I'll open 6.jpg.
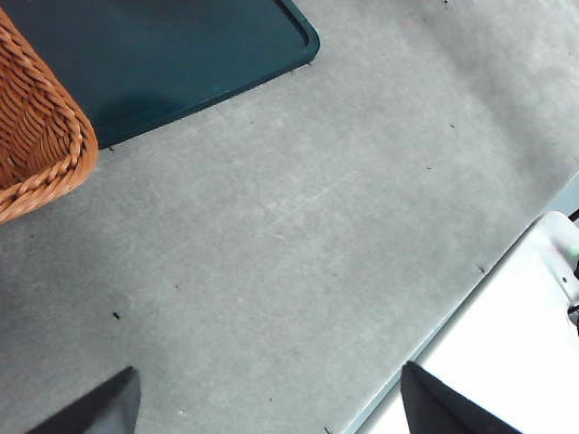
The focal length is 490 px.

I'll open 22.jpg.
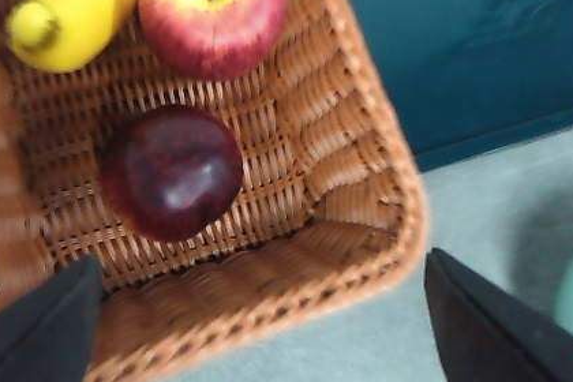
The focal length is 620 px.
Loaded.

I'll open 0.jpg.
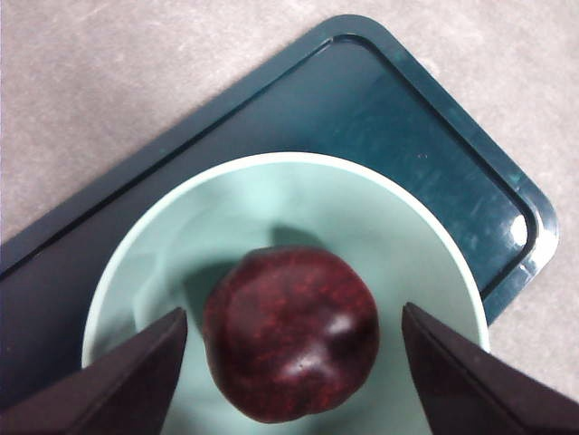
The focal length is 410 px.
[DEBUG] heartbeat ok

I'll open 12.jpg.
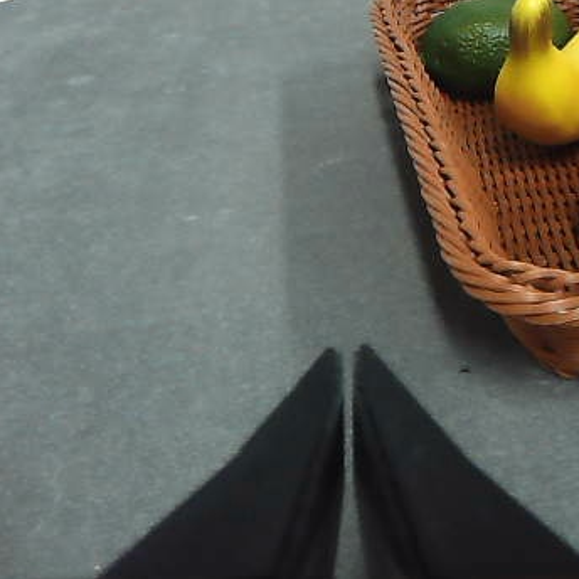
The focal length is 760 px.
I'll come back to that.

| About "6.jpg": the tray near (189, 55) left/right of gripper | left |
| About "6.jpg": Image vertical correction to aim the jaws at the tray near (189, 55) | up |
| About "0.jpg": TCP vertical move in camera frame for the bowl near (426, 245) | up |
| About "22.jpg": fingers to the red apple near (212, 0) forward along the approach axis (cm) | 16.8 |
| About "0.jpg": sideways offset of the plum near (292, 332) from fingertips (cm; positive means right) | -0.2 |
